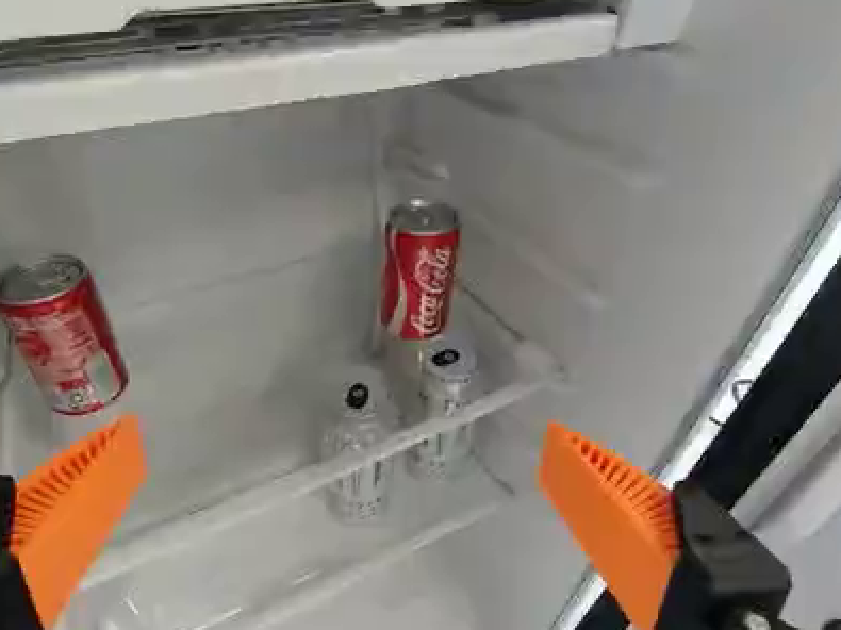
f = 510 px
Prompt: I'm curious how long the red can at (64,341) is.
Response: 11.0 cm

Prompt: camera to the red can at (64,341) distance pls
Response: 32.1 cm

